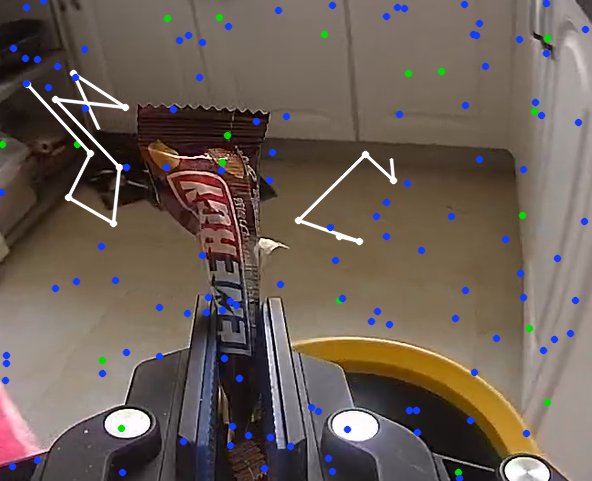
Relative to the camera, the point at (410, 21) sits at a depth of 4.1 feet.
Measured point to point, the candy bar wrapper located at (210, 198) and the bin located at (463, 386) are 1.0 feet apart.
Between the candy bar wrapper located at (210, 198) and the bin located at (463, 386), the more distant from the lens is the bin.
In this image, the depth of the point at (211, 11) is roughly 4.5 feet.
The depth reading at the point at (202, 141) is 0.4 feet.
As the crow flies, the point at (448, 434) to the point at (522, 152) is 3.2 feet.
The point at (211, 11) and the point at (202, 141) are 4.5 feet apart.
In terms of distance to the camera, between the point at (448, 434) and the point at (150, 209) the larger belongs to the point at (150, 209).
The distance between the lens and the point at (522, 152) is 4.0 feet.
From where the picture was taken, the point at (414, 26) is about 4.1 feet away.
